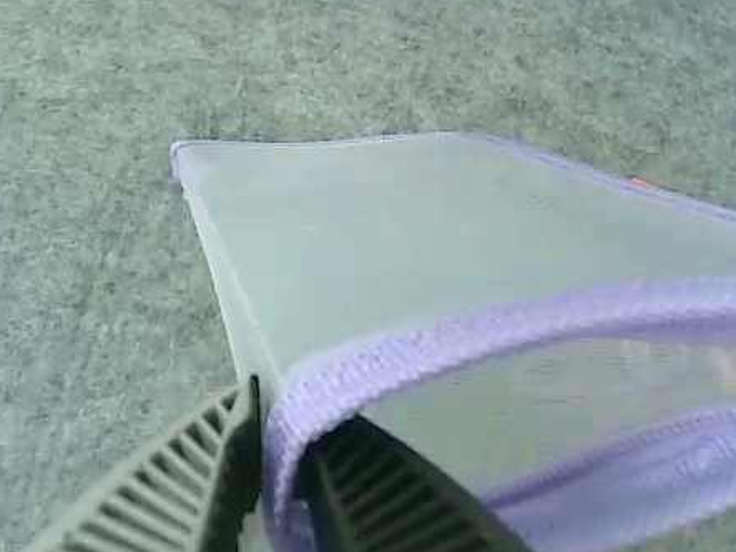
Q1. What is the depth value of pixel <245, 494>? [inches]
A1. Somewhere near 4.5 in.

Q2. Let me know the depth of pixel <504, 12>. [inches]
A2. It's about 13.9 in away.

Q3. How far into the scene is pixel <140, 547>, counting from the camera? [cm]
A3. 8.9 cm or so.

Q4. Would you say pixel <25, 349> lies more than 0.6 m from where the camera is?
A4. No

